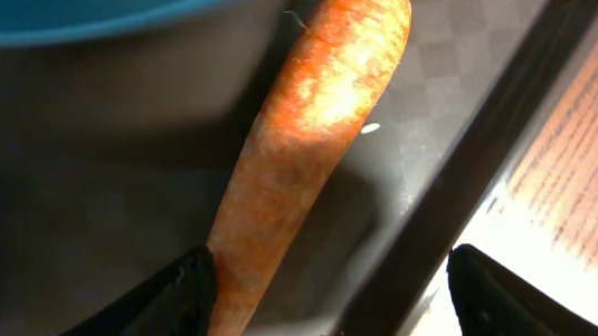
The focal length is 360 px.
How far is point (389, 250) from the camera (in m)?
0.122
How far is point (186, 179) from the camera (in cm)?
11.3
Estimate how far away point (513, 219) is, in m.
0.129
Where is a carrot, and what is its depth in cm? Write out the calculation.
Position in the image: (345, 55)
Opposite edges: (252, 129), (329, 174)
Apparent span = sqrt((329 - 252)^2 + (174 - 129)^2) = 89 px
Real span ≈ 2.4 cm
Depth = focal length * real span / apparent span = 360 * 2.4 / 89 = 9.7 cm
